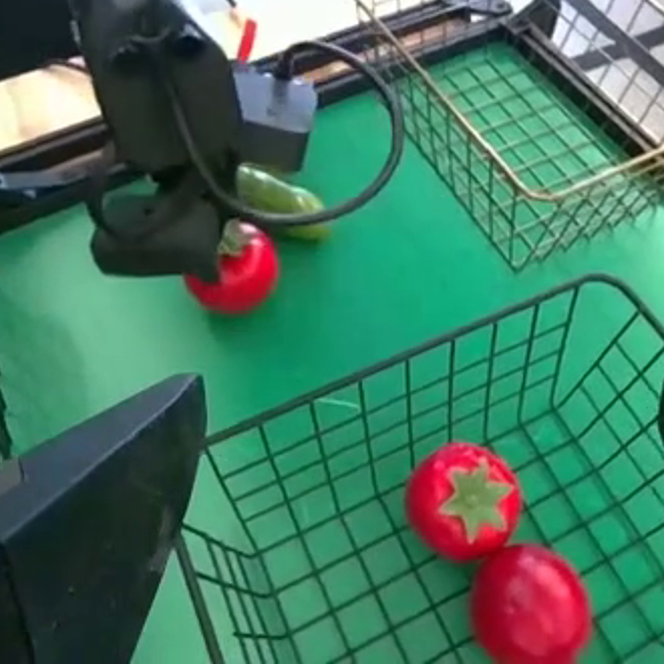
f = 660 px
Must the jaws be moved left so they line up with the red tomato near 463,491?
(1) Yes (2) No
2
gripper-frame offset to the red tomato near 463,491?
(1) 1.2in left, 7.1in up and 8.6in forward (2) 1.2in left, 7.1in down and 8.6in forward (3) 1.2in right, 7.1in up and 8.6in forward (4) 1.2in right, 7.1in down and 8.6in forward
4
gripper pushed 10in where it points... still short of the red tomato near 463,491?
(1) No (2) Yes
1
